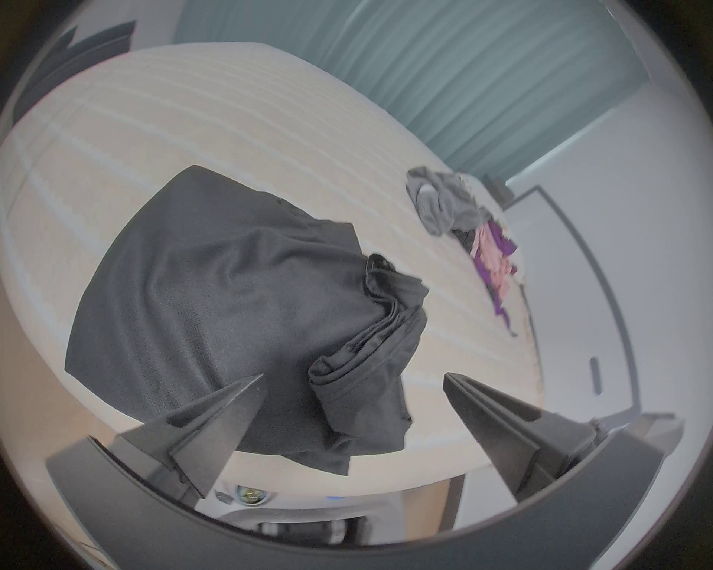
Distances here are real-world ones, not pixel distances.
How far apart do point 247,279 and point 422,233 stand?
0.332 meters

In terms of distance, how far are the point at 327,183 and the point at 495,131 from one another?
164.0cm

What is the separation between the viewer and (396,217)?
0.331 meters

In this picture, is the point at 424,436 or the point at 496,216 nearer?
the point at 424,436

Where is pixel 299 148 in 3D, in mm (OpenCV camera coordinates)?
(-87, -216, 259)

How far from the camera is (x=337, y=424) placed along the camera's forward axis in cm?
12.7

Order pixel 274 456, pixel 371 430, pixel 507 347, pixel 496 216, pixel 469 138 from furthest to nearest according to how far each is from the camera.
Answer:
pixel 469 138 → pixel 496 216 → pixel 507 347 → pixel 371 430 → pixel 274 456

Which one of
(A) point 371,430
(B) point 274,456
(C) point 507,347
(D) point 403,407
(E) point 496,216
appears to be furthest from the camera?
(E) point 496,216

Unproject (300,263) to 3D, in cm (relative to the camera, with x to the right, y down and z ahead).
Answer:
(-4.9, -2.0, 17.2)

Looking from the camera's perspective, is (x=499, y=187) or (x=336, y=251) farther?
(x=499, y=187)

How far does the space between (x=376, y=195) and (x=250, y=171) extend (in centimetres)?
21.2

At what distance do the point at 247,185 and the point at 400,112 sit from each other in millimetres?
1481

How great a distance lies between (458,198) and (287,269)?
392mm

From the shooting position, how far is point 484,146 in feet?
3.651

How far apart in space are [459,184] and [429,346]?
35.7 cm

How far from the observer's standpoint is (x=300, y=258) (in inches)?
6.82

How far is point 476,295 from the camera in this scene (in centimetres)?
42.2

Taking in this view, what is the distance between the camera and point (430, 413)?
20.5 centimetres

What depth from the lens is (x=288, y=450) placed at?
0.107 m

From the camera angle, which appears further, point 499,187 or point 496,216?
point 499,187

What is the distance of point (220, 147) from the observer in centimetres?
17.7

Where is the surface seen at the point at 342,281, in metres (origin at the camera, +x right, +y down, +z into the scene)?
(-0.012, -0.004, 0.191)

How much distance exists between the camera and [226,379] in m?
0.104
